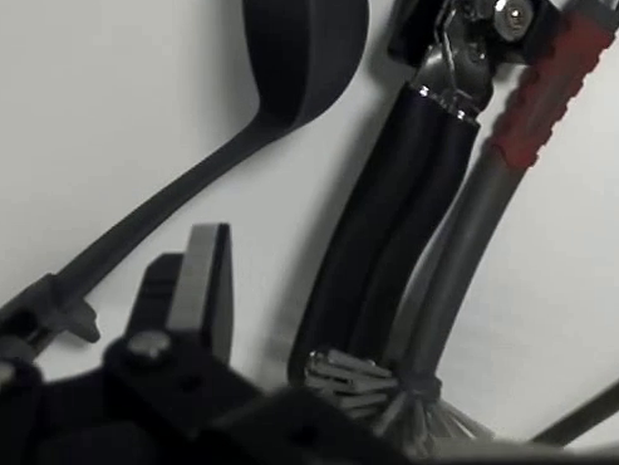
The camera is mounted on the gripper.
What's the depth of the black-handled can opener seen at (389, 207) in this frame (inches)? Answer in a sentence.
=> I'd say 14 inches.
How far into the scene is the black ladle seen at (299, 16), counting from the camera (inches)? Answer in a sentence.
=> Its depth is about 12 inches.
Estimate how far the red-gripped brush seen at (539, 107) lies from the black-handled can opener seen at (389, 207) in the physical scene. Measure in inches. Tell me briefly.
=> Estimated: 3 inches.
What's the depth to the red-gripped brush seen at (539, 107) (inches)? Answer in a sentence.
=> It's 14 inches away.
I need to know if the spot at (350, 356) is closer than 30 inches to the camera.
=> yes
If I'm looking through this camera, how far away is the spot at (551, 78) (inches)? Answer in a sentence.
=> It's about 14 inches away.
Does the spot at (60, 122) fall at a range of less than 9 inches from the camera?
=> no
